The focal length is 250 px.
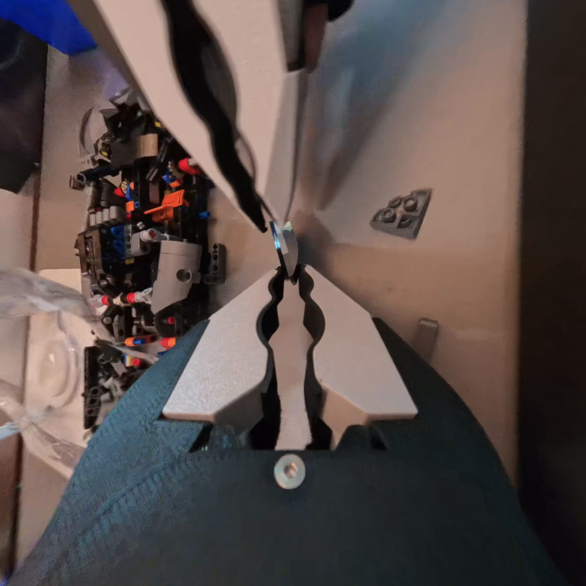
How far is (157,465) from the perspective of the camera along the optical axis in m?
0.053

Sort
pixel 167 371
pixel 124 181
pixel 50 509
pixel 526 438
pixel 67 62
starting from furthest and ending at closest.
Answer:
pixel 67 62 > pixel 50 509 > pixel 124 181 > pixel 526 438 > pixel 167 371

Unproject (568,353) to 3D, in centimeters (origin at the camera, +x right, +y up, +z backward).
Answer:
(10.6, -2.4, -9.8)

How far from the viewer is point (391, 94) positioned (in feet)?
0.480

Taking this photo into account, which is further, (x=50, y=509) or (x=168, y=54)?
(x=50, y=509)

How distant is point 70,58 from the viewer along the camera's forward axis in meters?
0.318

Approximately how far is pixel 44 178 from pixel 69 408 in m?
0.298

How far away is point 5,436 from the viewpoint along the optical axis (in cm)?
26.6

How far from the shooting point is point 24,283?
0.168 m

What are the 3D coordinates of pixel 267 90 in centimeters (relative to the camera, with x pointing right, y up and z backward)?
(-0.8, 6.7, -8.4)

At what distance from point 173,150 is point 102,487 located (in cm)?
19.9

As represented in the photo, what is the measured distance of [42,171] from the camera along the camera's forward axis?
1.114 ft

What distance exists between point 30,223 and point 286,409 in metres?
0.439

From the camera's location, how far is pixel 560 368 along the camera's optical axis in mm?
100

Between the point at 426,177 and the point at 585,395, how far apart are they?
0.115 metres

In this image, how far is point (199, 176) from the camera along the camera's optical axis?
0.624 feet

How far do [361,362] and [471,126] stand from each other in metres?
0.136

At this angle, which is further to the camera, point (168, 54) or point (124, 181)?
point (124, 181)

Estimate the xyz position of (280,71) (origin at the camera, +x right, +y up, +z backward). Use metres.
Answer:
(-0.004, 0.069, -0.080)

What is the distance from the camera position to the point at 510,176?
4.76 inches

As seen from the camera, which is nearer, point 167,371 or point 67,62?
point 167,371

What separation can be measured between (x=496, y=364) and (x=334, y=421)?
0.099 meters

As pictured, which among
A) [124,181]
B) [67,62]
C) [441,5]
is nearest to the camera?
[441,5]
